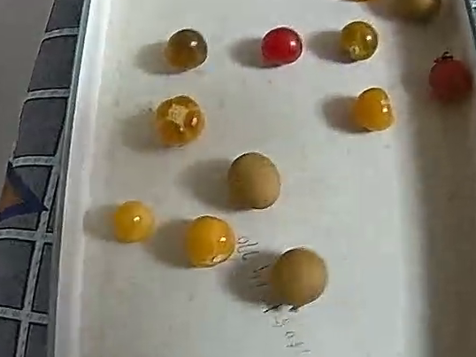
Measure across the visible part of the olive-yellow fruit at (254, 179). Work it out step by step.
Physical span ≈ 2.6 cm
Edge pixels: (254, 152), (254, 208)
Span in the image = 208 - 152 = 56 px
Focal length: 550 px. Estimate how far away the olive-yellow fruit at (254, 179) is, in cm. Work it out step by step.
Depth = focal length × physical span / span in the image = 550 × 2.6 / 56 = 25.5 cm
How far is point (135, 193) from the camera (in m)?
0.280
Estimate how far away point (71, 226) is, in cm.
26.3
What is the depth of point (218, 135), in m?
0.281
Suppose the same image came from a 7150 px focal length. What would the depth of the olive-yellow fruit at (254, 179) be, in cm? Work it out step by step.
Depth = focal length × physical span / span in the image = 7150 × 2.6 / 56 = 332.0 cm
